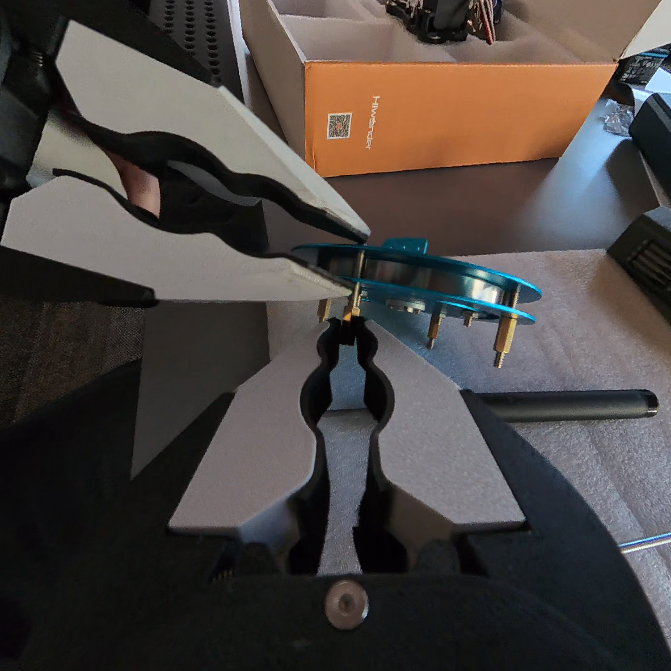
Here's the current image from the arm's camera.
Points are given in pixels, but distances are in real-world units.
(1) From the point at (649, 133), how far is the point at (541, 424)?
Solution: It's about 407 millimetres.
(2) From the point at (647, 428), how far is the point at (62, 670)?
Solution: It's about 264 millimetres.
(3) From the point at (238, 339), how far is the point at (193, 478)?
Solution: It's about 155 millimetres.
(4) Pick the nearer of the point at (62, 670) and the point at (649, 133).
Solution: The point at (62, 670) is closer to the camera.
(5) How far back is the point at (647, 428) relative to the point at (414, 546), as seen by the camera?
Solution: Estimated 127 millimetres.
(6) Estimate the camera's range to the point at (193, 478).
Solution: Looks like 73 millimetres.
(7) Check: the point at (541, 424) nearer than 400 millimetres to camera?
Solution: Yes.
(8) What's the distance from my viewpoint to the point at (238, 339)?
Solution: The point at (238, 339) sits about 223 millimetres away.
